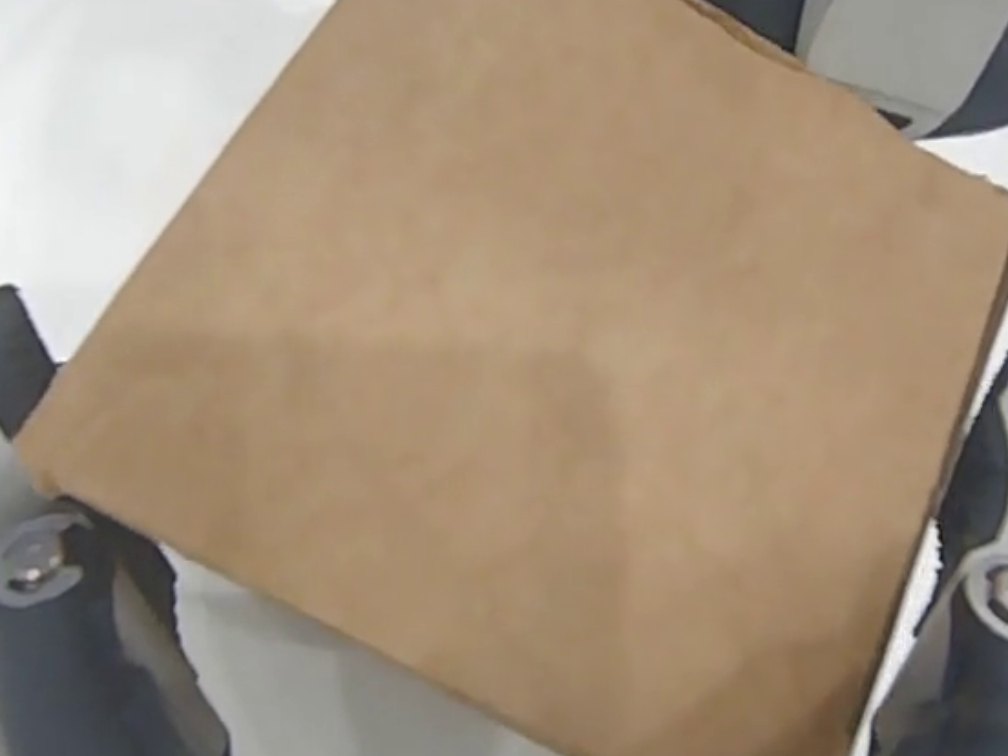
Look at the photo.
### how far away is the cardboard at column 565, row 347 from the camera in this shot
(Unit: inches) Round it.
4 in.

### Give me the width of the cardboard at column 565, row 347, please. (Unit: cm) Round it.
8 cm.

